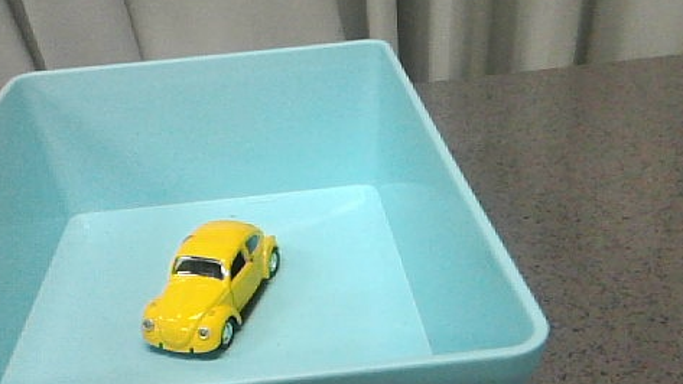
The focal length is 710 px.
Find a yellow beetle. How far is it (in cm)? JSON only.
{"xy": [225, 259], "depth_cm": 37.1}
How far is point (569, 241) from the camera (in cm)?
43.6
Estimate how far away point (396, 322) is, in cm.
37.8
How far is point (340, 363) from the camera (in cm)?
35.3
